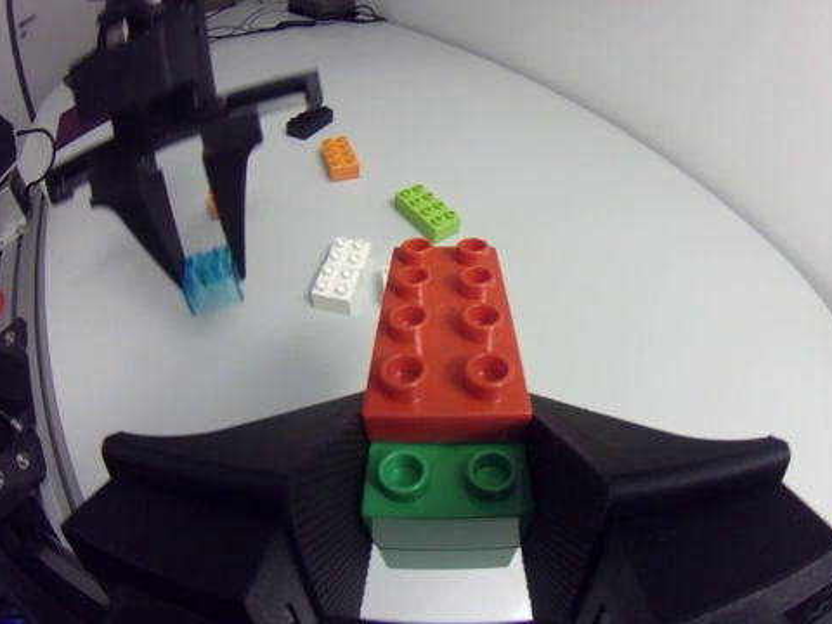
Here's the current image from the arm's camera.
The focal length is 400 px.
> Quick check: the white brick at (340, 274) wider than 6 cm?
no
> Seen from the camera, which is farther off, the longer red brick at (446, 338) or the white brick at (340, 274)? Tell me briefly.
The white brick, I'd say.
